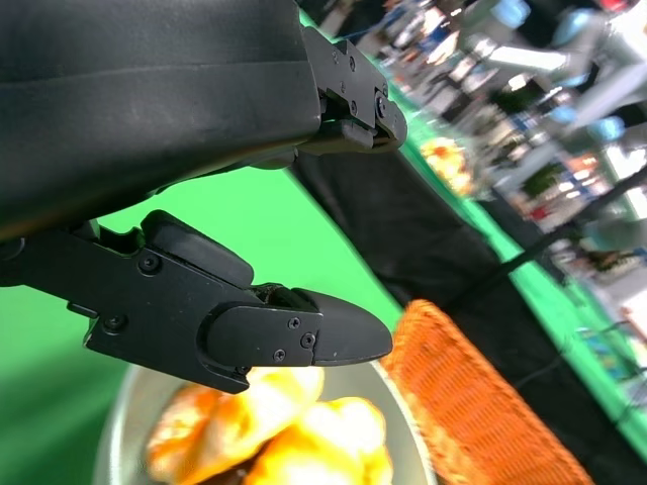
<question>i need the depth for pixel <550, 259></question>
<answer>119.8 cm</answer>
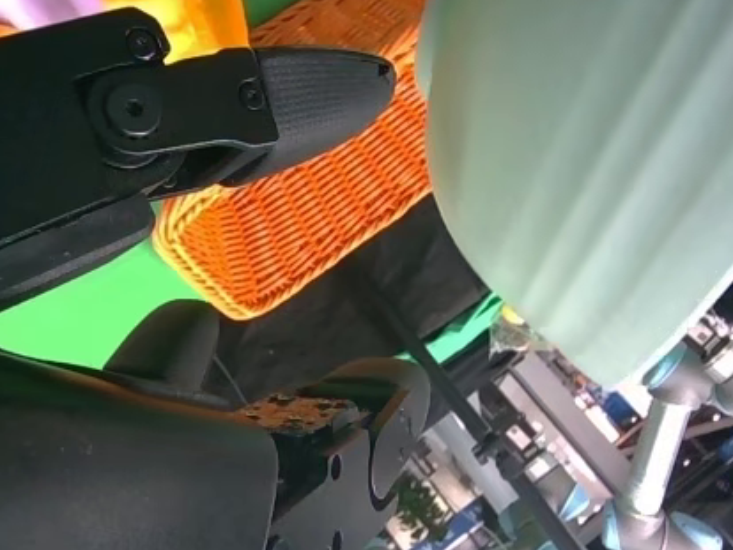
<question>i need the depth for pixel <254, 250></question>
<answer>49.9 cm</answer>
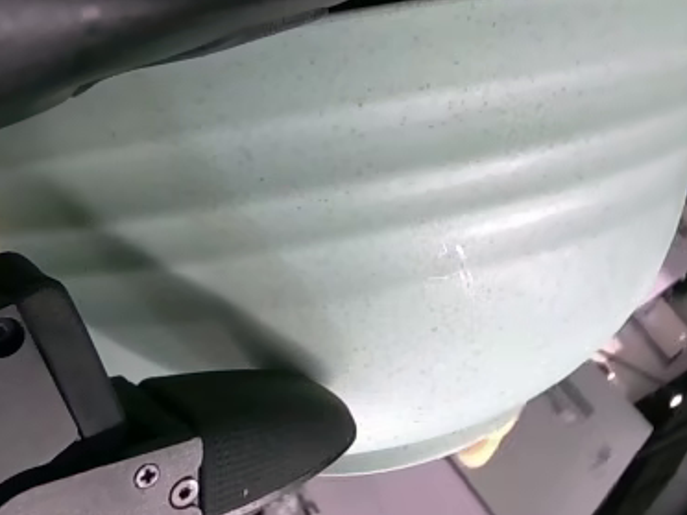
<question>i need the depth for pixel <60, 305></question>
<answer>7.3 cm</answer>
